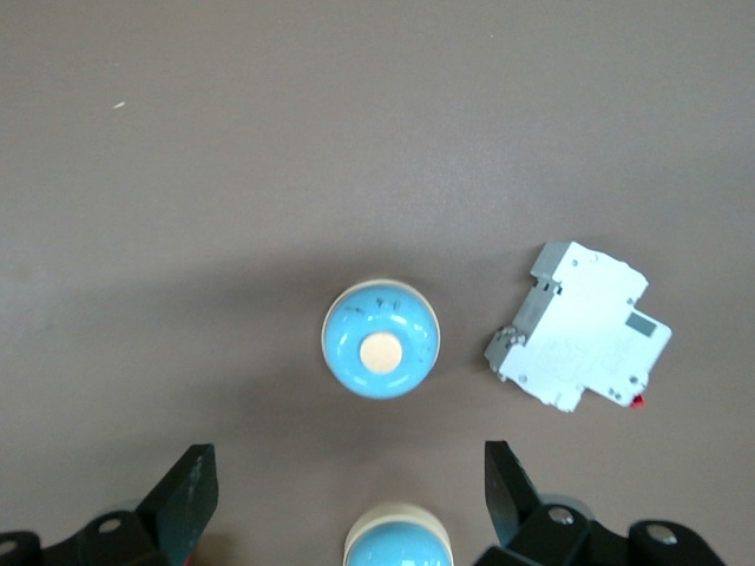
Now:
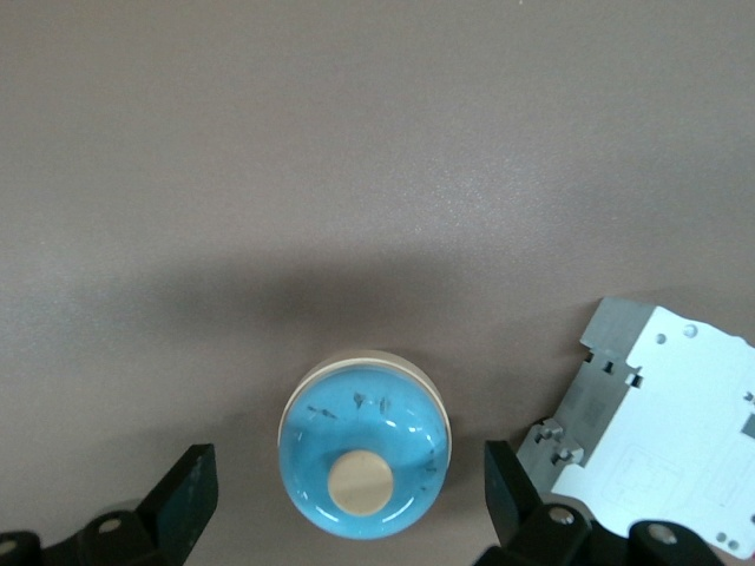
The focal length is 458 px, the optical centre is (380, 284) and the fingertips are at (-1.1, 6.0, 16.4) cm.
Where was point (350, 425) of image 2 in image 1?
[374, 318]
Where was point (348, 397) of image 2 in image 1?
[372, 300]
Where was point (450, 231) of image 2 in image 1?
[440, 195]
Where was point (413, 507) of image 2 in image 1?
[414, 372]
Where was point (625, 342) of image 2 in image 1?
[553, 266]
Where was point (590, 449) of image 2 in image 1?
[529, 335]
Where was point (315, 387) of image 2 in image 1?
[350, 297]
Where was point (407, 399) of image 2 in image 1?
[411, 303]
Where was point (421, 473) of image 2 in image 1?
[420, 349]
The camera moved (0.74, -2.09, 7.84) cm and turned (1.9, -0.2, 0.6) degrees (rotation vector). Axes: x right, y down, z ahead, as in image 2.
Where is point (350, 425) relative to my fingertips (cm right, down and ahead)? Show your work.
Same point in image 1: (374, 318)
Lens distortion: small
Corrected for the turn = (374, 318) rotated by (-1.9, 0.2, -0.6) degrees = (376, 333)
Shift in y = 333 − 425 = -92 px
Pixels from centre = 333 − 284 = 49 px
Depth = (focal length × move down − pixels from centre × move ahead) / shift = (458 × (-2.09) − 49 × 7.84) / (-92) = (-957.22 − 384.16) / (-92) = -1341.38 / (-92) = 14.6 cm
Right of the camera = (x − centre x) × depth / focal length = (350 − 380) × 14.6 / 458 = -1.0 cm
Down from the camera = (y − centre y) × depth / focal length = (425 − 284) × 14.6 / 458 = 4.5 cm
Offset = (right, down, depth) − fingertips = (-1.0, 4.5, 14.6) − (-1.1, 6.0, 16.4) = (0.1, -1.5, -1.8) cm
Between the fingers? maybe
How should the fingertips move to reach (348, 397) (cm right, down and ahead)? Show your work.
Same point in image 1: (372, 300)
Lens distortion: small
Corrected for the turn = (372, 300) rotated by (-1.9, 0.2, -0.6) degrees = (374, 315)
Shift in y = 315 − 397 = -82 px
Pixels from centre = 315 − 284 = 31 px
Depth = (focal length × move down − pixels from centre × move ahead) / shift = (458 × (-2.09) − 31 × 7.84) / (-82) = (-957.22 − 243.04) / (-82) = -1200.26 / (-82) = 14.6 cm
Right of the camera = (x − centre x) × depth / focal length = (348 − 380) × 14.6 / 458 = -1.0 cm
Down from the camera = (y − centre y) × depth / focal length = (397 − 284) × 14.6 / 458 = 3.6 cm
Offset = (right, down, depth) − fingertips = (-1.0, 3.6, 14.6) − (-1.1, 6.0, 16.4) = (0.1, -2.4, -1.8) cm
Between the fingers? no
